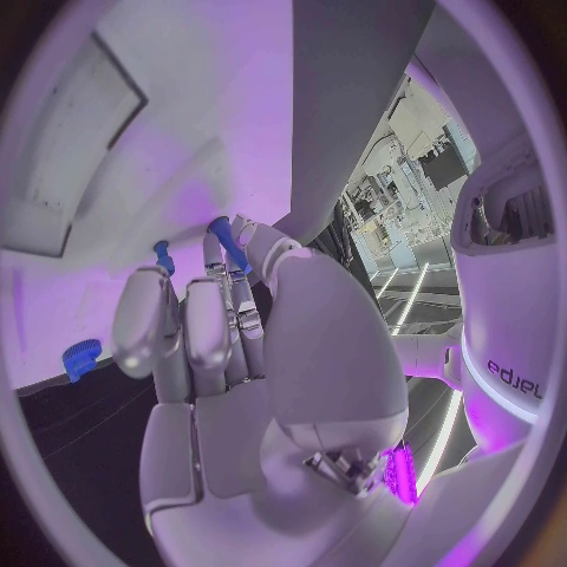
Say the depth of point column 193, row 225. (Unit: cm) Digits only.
11.2
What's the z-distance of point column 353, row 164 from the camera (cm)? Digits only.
22.0
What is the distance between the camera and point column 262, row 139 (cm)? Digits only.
9.1
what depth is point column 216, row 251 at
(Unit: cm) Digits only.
12.6
